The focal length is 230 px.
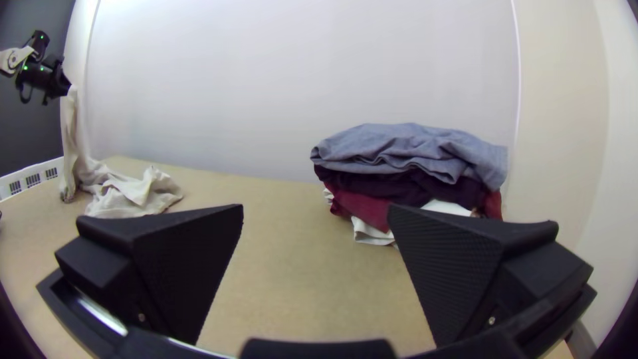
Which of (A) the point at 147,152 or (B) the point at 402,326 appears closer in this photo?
(B) the point at 402,326

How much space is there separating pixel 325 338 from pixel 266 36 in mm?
667

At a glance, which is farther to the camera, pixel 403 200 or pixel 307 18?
pixel 307 18

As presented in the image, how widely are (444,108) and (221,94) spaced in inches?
25.50

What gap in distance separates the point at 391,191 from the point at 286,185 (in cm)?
30.5

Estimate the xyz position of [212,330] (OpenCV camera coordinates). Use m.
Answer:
(-0.103, 0.172, 0.151)

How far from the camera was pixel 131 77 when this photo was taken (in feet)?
2.13

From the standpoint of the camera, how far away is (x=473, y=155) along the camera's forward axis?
0.23 m

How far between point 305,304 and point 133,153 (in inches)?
36.75

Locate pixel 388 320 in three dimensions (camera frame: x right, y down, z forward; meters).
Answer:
(0.071, 0.174, 0.181)

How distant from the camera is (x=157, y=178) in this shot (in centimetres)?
38.0

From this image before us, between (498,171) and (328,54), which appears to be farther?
(328,54)

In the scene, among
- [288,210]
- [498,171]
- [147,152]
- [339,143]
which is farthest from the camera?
[147,152]

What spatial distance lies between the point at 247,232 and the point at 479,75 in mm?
712

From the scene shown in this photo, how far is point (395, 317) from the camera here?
184 mm

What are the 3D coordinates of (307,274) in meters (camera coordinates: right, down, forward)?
(-0.015, 0.152, 0.256)

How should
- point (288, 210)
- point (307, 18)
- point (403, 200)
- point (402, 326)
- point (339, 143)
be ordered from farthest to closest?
point (307, 18), point (288, 210), point (339, 143), point (403, 200), point (402, 326)

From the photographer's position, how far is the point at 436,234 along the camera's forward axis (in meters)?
0.07

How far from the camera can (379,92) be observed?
0.57m

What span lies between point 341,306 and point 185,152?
2.268 feet

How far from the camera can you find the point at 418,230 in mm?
79

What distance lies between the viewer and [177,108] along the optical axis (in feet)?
2.13

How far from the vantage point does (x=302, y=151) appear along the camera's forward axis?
0.63 meters
